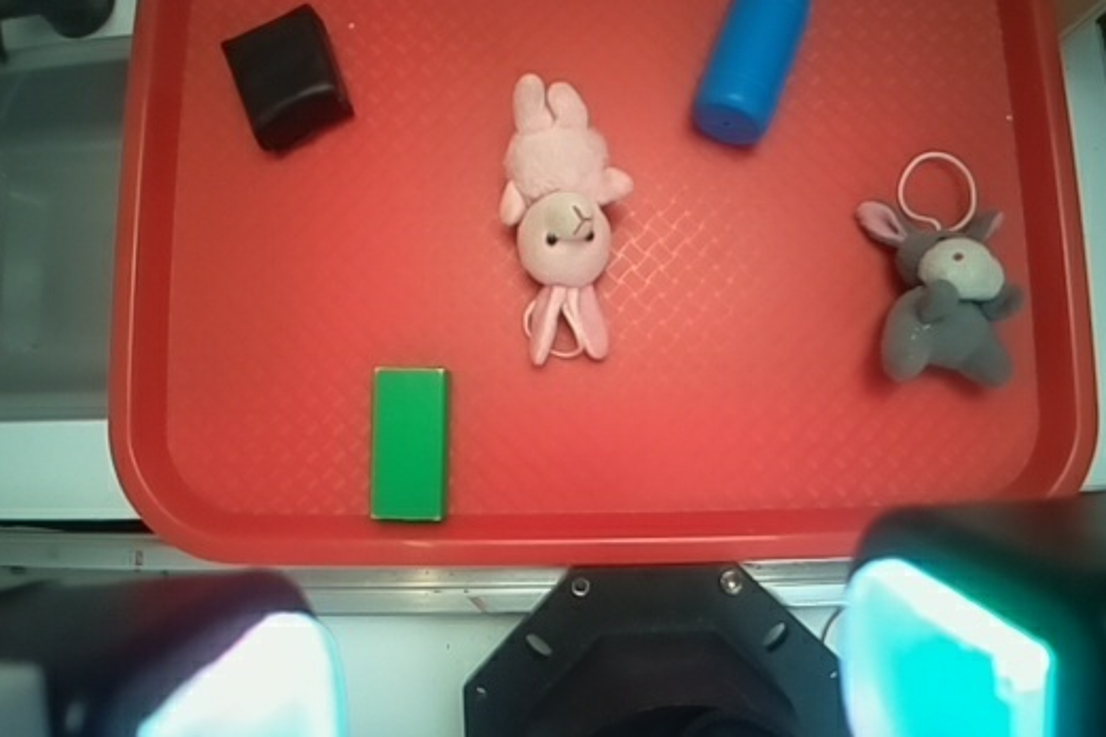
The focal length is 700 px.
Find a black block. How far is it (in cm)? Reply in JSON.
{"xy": [287, 75], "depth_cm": 29.2}
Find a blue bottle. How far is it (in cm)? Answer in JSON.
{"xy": [757, 30], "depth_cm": 28.8}
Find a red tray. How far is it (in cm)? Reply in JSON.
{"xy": [166, 231], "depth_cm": 29.5}
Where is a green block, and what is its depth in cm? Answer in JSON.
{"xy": [412, 443], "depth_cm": 28.2}
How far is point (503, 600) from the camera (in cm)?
29.2
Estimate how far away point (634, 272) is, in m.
0.298
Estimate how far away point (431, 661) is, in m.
0.292
